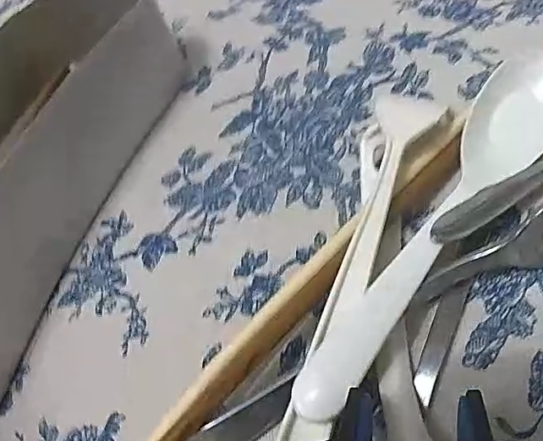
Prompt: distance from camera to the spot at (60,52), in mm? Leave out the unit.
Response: 298

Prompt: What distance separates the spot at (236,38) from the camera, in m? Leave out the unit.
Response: 0.263

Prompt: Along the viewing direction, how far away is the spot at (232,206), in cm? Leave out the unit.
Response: 19.7

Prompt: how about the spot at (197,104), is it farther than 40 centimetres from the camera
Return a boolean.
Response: false

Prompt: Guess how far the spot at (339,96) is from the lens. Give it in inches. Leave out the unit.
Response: 8.5

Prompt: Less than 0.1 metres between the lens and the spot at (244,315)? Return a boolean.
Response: false

